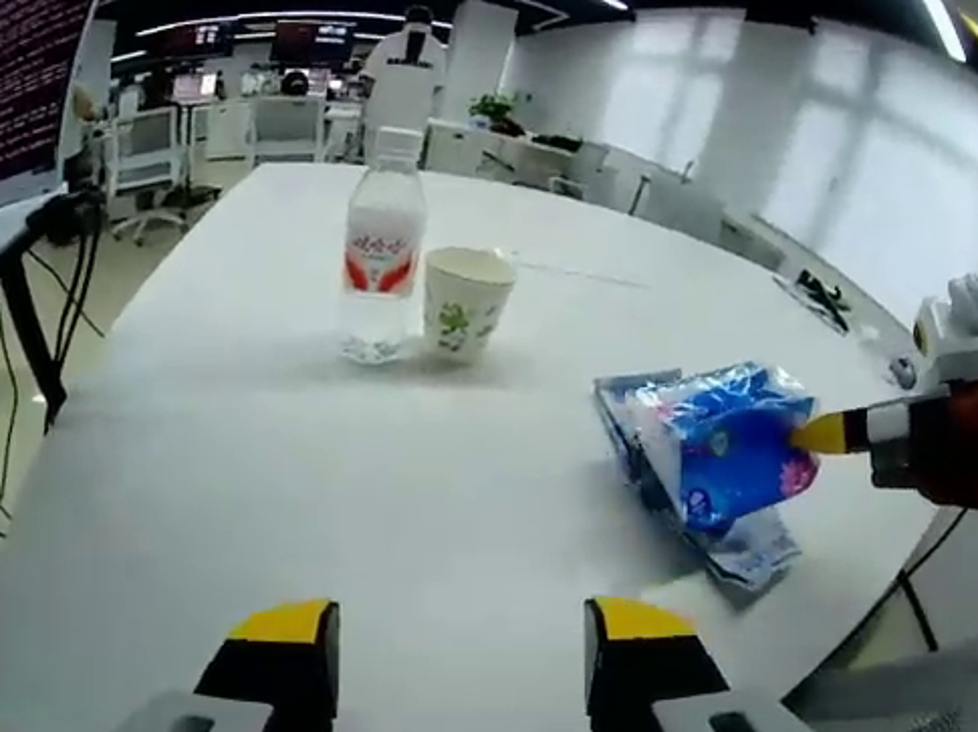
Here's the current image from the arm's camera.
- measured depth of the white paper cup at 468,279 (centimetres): 29.3
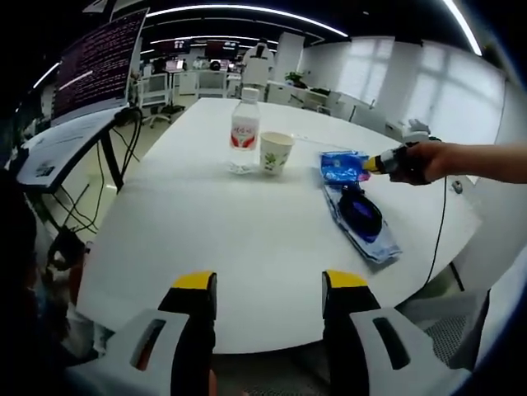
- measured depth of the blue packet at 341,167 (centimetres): 38.8
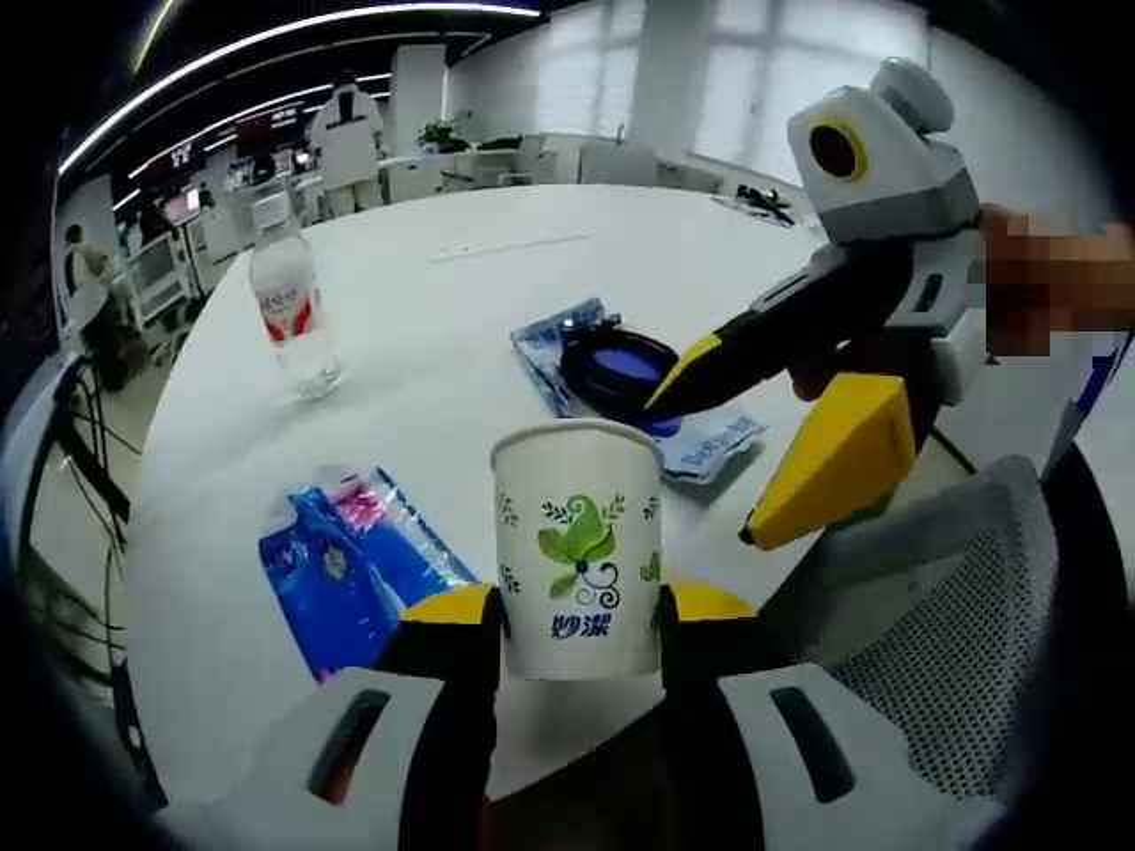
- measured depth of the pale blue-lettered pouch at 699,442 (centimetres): 25.7
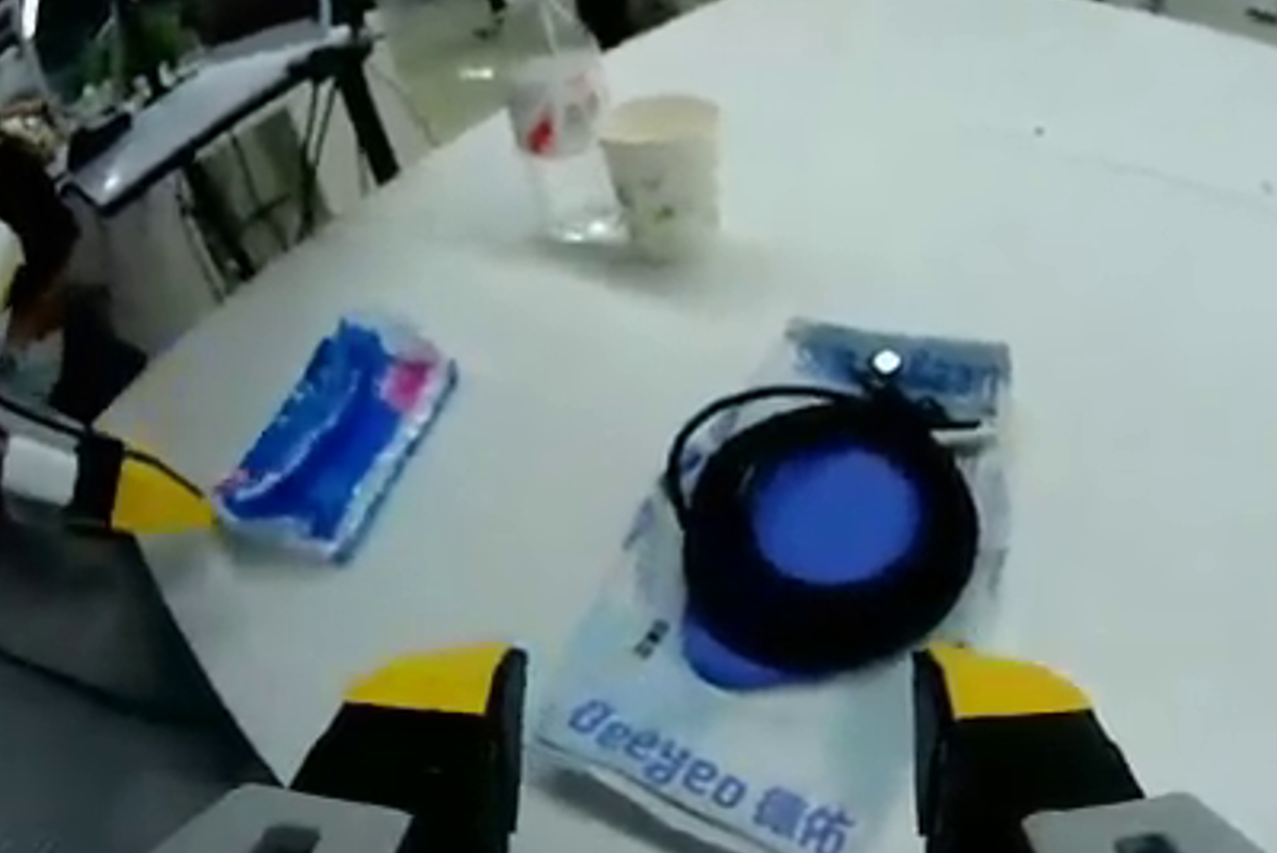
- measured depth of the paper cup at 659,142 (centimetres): 33.5
